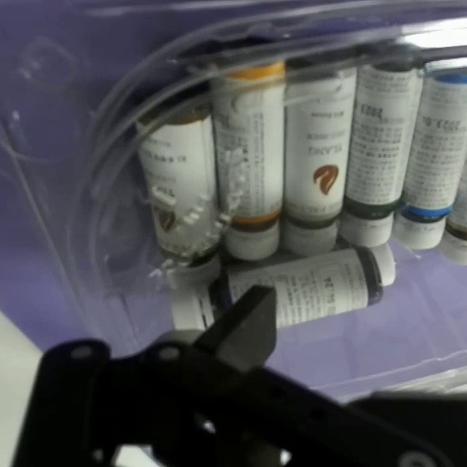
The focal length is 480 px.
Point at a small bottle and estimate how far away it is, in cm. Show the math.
Position in the image: (330, 284)
Edges: (278, 265), (291, 325)
Span in pixels = √((291 - 278)² + (325 - 265)²) = 61 px
True span ≈ 2.4 cm
Depth = focal length × true span / span in pixels = 480 × 2.4 / 61 = 18.9 cm
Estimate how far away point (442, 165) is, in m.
0.180
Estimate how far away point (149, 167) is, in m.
0.159
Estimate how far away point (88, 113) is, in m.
0.162
